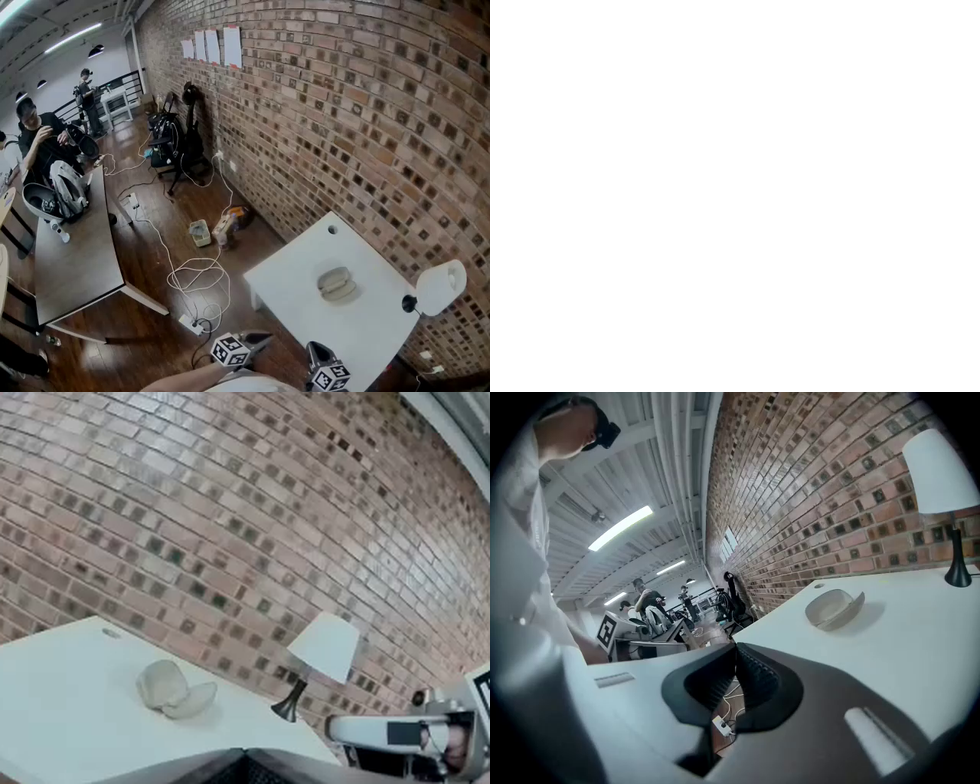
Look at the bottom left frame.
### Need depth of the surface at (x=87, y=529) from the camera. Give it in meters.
0.67 meters

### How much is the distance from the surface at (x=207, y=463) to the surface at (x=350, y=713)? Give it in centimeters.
110 centimeters

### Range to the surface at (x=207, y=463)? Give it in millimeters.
757 millimeters

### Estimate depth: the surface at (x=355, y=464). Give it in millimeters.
883 millimeters

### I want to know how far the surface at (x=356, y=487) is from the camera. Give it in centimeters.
88 centimeters

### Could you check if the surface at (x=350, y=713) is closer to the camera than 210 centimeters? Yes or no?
Yes

